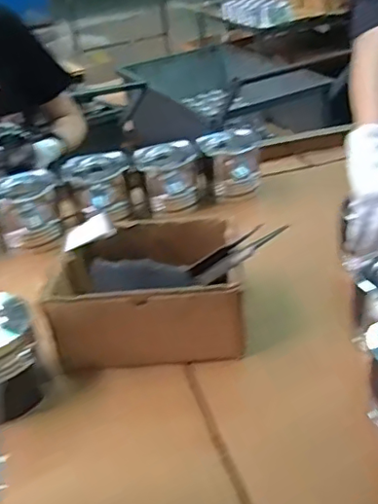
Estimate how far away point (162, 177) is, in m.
0.842
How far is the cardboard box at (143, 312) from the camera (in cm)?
62.4
